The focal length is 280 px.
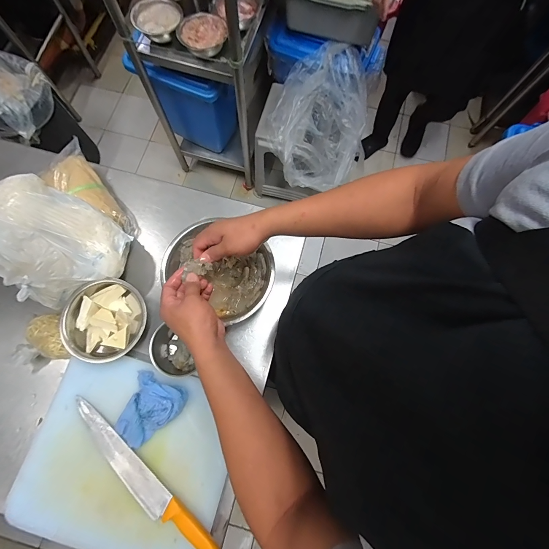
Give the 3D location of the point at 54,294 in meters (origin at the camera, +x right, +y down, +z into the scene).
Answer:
(-0.456, 0.041, 0.588)

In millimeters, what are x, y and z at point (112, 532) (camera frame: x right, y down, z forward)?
(-307, 489, 539)

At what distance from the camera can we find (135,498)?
0.551 metres

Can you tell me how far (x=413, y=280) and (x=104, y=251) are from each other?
59.8cm

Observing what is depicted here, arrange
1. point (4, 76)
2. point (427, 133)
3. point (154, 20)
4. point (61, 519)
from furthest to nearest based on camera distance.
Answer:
point (427, 133) > point (4, 76) > point (154, 20) > point (61, 519)

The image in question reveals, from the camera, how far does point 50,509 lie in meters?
0.542

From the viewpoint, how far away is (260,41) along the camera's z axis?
50.55 inches

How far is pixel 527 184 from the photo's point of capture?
0.199 metres

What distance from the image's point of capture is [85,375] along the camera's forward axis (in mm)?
610

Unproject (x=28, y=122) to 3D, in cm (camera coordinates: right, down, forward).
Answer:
(-107.1, -66.2, 123.6)

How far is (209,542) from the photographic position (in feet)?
1.710

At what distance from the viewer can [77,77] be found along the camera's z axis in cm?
185.9

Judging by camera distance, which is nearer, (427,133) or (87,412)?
(87,412)

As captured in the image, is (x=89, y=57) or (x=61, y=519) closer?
(x=61, y=519)

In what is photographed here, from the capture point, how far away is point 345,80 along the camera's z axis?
1232mm

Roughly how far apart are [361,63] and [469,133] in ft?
3.189

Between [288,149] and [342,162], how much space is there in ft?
0.901

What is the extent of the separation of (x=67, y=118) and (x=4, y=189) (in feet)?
3.998

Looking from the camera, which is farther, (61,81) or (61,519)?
(61,81)

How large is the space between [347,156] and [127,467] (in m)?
1.380

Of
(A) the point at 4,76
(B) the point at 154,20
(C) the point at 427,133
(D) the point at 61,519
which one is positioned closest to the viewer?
(D) the point at 61,519

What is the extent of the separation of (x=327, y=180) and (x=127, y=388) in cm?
117.0

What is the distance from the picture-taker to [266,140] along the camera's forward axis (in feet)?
4.211
